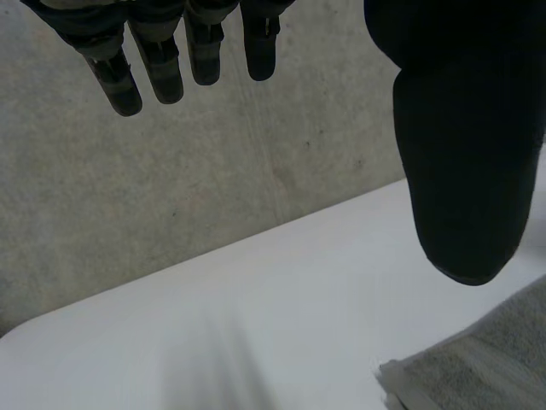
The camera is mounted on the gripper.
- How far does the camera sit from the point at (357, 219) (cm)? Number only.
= 66.9
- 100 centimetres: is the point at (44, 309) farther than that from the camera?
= No.
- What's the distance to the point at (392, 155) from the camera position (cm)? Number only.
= 79.7
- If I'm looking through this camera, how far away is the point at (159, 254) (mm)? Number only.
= 668
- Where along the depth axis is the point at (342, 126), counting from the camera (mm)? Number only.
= 735
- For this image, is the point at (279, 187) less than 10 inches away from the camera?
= No.
